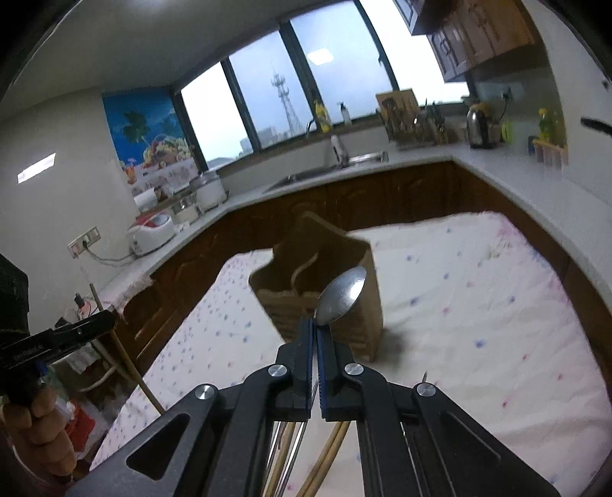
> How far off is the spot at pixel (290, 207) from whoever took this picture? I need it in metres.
1.423 m from the camera.
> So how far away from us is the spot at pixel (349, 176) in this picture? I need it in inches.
48.4 in.
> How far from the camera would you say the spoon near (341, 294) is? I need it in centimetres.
Roughly 10.9 cm from the viewpoint.
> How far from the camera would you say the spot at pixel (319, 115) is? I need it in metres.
Somewhere near 1.568 m.
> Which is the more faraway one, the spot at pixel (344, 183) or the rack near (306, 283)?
The spot at pixel (344, 183) is further.
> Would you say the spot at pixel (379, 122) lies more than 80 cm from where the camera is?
Yes
